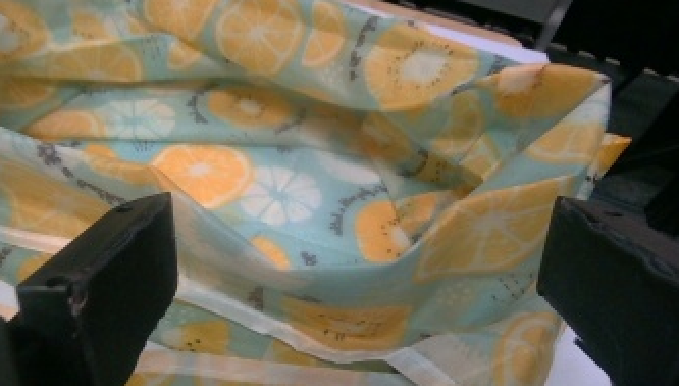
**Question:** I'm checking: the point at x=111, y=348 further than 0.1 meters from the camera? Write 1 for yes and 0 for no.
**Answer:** 0

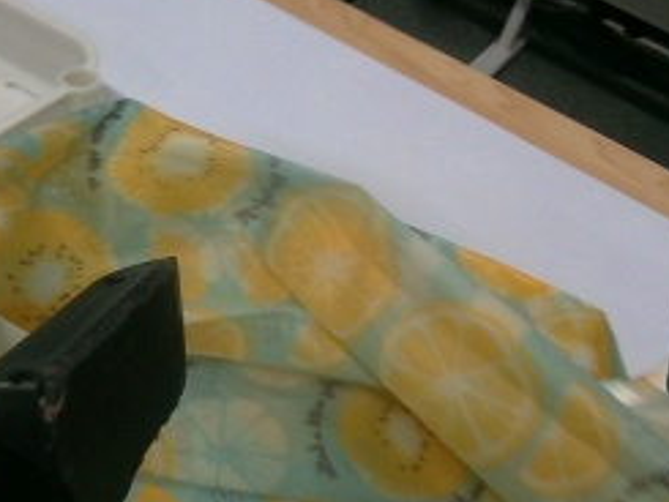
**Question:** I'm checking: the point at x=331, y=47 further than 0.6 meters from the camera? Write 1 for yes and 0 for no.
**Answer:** 0

